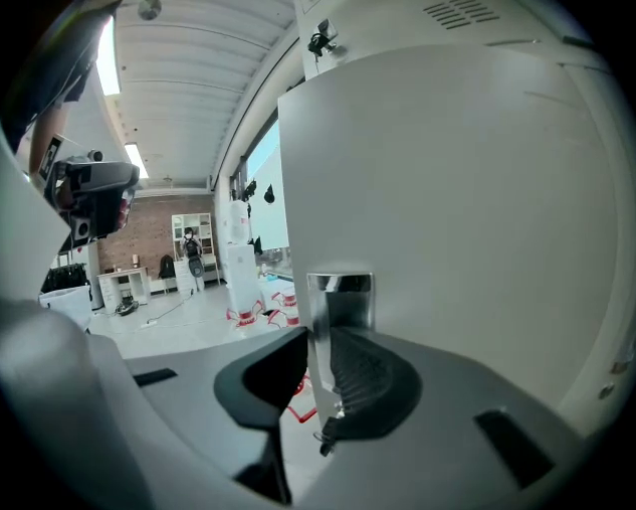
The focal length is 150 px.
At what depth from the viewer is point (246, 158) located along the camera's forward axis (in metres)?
2.366

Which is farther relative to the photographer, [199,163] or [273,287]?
[199,163]

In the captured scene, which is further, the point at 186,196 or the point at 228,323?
the point at 186,196

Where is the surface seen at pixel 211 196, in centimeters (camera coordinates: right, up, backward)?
(-289.3, 157.4, -349.5)

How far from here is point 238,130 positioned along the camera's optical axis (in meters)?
1.725

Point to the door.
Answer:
(449, 199)

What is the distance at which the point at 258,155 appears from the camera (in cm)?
195.7

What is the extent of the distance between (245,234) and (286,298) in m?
0.988

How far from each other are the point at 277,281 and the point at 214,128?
268.3cm

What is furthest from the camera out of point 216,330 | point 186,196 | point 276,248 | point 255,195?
point 186,196

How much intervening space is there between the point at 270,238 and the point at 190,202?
10.303ft

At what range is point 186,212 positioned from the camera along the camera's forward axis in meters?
3.087

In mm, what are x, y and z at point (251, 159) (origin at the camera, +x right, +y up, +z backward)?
(-1107, 1588, -2173)

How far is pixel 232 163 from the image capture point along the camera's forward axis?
253.4cm

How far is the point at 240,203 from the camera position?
1.431 metres

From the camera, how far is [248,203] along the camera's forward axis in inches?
93.95

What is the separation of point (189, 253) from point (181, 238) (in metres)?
0.735

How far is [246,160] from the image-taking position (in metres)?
2.365
